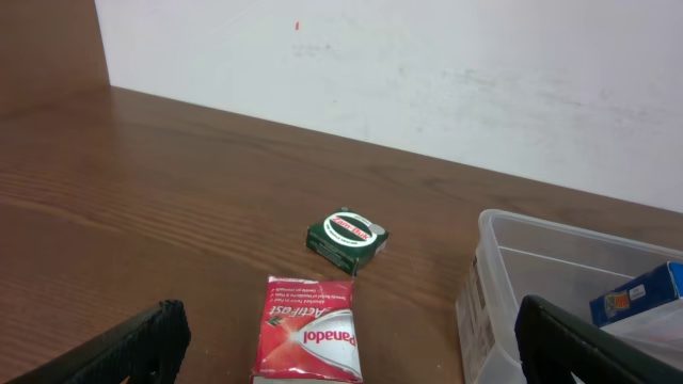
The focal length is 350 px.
What side-to-side motion aligns the claw with the blue box at (x=653, y=289)? Report lengths in centimeters.
I'd say 22.1 cm right.
In this image, how far are the gripper's fingertips from the small green box at (x=345, y=238)? Report lengths in centimeters.
Looks like 24.9 cm.
What depth would a depth sensor at the camera report for the blue box at (x=653, y=289)? Report lengths in centimeters.
Around 24.5 cm.
